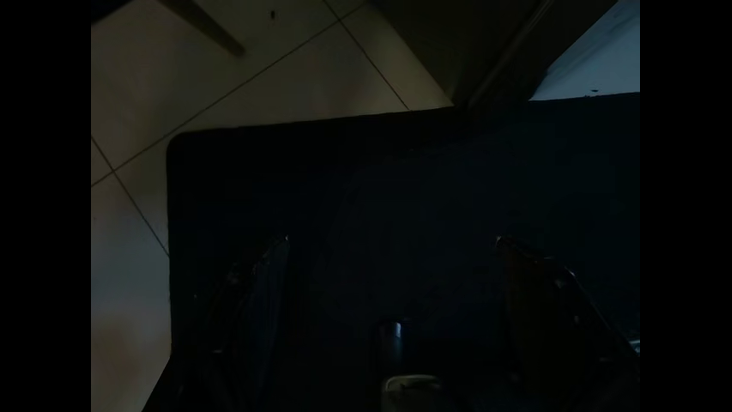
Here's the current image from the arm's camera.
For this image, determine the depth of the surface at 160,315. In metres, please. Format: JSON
{"value_m": 0.606}
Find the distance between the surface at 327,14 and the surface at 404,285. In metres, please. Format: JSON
{"value_m": 0.567}
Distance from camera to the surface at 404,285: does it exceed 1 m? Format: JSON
{"value": false}
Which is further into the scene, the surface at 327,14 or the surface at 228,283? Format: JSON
{"value": "surface at 327,14"}
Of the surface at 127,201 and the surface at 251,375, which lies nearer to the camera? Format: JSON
{"value": "surface at 251,375"}
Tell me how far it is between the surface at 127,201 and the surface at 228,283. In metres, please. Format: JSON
{"value_m": 0.695}
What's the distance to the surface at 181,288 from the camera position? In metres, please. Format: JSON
{"value_m": 0.612}
